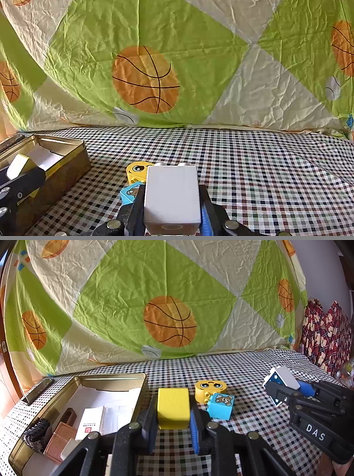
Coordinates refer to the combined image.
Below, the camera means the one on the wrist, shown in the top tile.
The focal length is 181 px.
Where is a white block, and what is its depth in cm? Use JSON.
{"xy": [172, 200], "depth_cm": 9.7}
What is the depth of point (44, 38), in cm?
33.9
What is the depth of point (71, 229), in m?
0.180
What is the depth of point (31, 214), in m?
0.175
